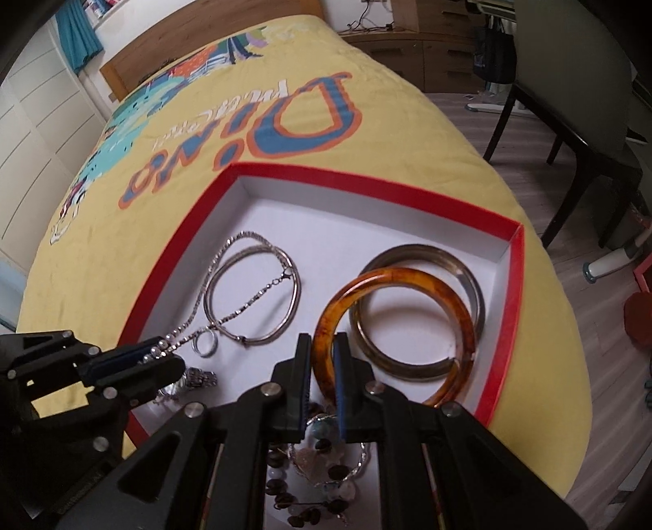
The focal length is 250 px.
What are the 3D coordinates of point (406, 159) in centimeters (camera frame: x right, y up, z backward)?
(7.3, 10.0, -19.3)

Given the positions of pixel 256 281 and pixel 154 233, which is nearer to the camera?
pixel 256 281

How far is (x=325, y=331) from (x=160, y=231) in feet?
0.69

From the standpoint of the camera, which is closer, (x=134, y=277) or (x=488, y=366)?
(x=488, y=366)

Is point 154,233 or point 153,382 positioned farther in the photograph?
point 154,233

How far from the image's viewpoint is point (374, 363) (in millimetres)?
118

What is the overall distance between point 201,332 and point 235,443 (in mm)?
120

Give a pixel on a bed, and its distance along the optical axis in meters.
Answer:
[367,135], 0.217 meters

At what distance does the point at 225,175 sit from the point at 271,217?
0.05m

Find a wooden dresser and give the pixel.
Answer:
[440,49]

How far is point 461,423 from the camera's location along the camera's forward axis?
0.187 ft

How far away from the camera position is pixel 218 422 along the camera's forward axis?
64 mm

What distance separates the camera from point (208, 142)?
26.4 cm

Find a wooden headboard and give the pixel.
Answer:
(135, 69)

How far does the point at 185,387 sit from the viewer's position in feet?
0.43

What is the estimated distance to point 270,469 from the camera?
10.4cm

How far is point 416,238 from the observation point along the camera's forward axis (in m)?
0.15

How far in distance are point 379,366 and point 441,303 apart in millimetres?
43

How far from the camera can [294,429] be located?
6.5 cm

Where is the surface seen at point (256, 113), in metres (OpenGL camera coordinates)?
(-0.090, 0.220, -0.282)
